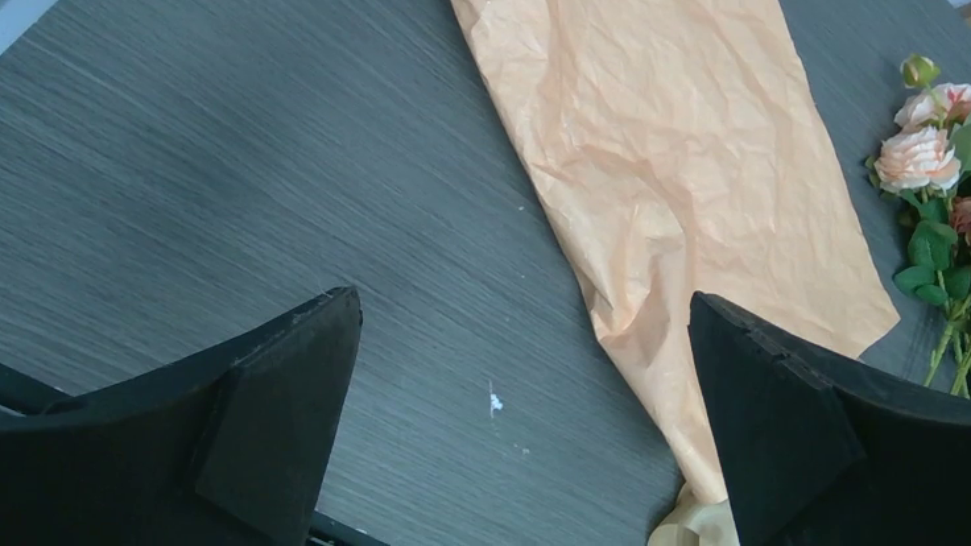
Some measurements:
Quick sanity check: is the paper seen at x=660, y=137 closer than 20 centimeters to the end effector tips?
nope
